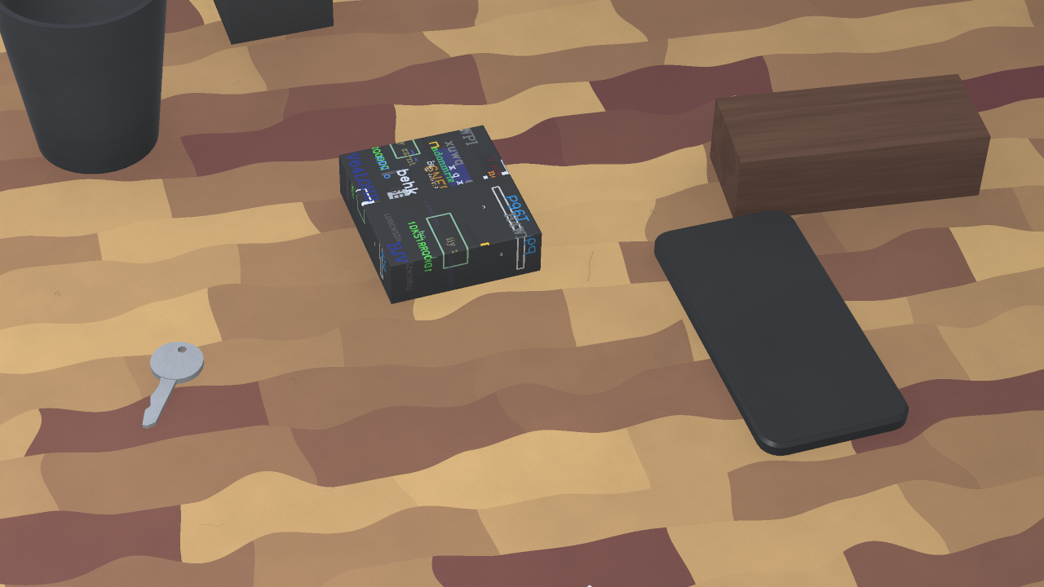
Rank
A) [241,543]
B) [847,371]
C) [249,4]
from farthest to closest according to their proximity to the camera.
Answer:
[249,4], [847,371], [241,543]

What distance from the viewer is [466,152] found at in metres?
1.124

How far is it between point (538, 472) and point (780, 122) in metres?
0.233

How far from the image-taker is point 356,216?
1114 millimetres

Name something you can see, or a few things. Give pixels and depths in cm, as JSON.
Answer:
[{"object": "box", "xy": [439, 214], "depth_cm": 109.0}, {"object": "phone", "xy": [780, 333], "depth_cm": 106.1}]

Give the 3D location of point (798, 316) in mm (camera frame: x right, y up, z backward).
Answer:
(128, -11, -1070)

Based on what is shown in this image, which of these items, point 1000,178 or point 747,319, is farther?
point 1000,178

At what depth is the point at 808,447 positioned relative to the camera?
1017mm

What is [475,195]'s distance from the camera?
1.101 metres

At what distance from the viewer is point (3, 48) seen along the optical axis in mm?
1217

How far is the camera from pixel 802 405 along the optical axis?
1.028 meters

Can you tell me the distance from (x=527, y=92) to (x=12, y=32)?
26.8cm

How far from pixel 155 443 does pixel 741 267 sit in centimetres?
28.6

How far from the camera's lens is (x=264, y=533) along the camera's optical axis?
97.8 centimetres

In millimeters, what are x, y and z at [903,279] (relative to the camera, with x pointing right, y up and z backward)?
(181, 7, -1102)

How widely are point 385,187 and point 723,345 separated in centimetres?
18.0

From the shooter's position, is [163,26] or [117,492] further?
[163,26]

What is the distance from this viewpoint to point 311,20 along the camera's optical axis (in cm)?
123.0
